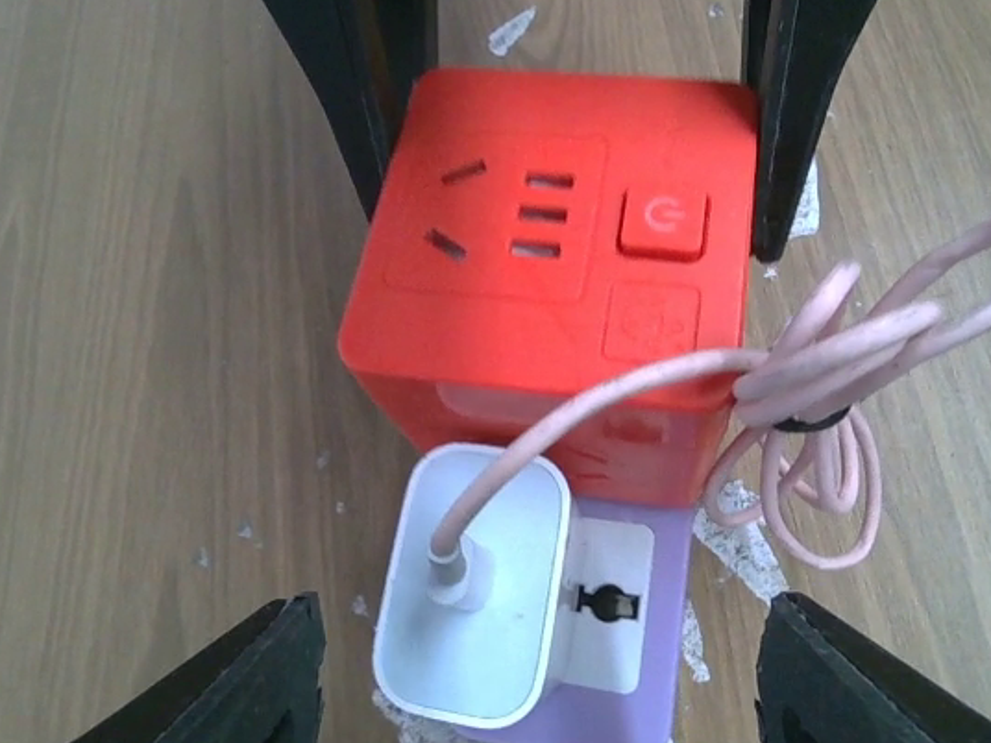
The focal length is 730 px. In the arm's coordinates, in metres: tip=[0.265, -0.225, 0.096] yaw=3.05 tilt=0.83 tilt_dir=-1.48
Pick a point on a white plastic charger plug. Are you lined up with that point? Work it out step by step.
White plastic charger plug: at (463, 662)
Where the gripper would land, going straight down: (556, 644)
Offset right in the picture ≈ -0.014 m
Offset up in the picture ≈ -0.002 m
Picture right, in the arm's axes = (cos(yaw), sin(yaw)) = (cos(3.05), sin(3.05)) = (-0.996, 0.091)
Picture up, in the arm's axes = (-sin(yaw), cos(yaw)) = (-0.091, -0.996)
Move = offset right × picture right + offset up × picture up = -0.014 × (-0.996, 0.091) + (-0.002) × (-0.091, -0.996) = (0.014, 0.001) m
Goal = tip + move = (0.265, -0.225) + (0.014, 0.001) = (0.279, -0.224) m
Length of the move = √(0.014² + 0.001²) = 0.014 m
Lined up (within 0.02 m)? 0.014 < 0.02, so yes
